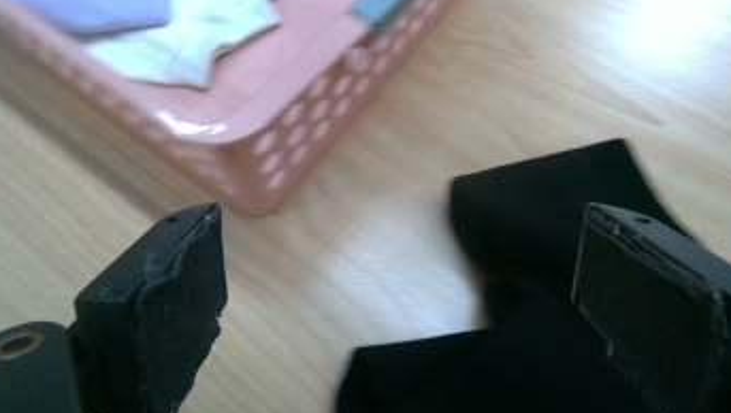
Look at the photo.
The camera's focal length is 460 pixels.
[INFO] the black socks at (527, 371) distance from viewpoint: 7.0in
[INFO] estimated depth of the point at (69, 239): 8.1in
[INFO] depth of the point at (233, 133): 5.2in
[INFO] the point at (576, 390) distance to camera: 6.9in
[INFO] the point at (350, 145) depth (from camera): 8.8in
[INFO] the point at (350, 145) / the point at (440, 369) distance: 4.3in
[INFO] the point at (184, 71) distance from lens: 9.2in
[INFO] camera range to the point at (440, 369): 7.3in
